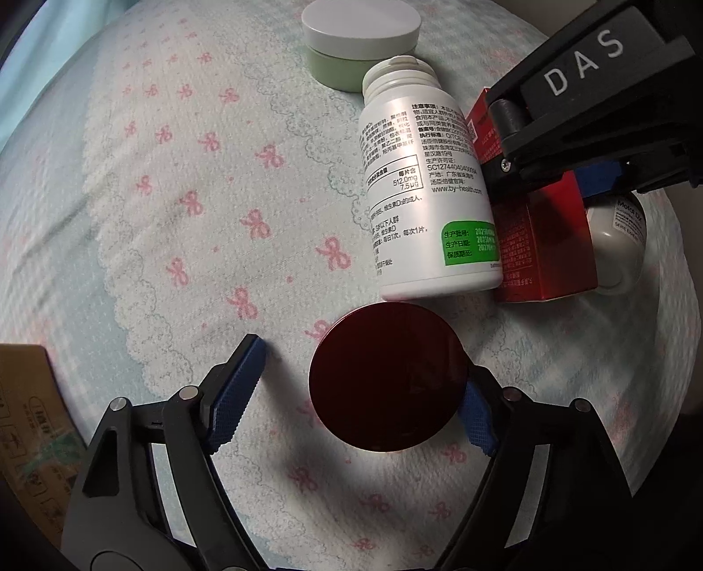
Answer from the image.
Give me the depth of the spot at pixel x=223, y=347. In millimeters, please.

112 mm

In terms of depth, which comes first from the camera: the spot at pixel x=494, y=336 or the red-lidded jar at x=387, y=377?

the red-lidded jar at x=387, y=377

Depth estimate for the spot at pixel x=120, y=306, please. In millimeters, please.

110 mm

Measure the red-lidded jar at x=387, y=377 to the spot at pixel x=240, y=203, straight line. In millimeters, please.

101 mm

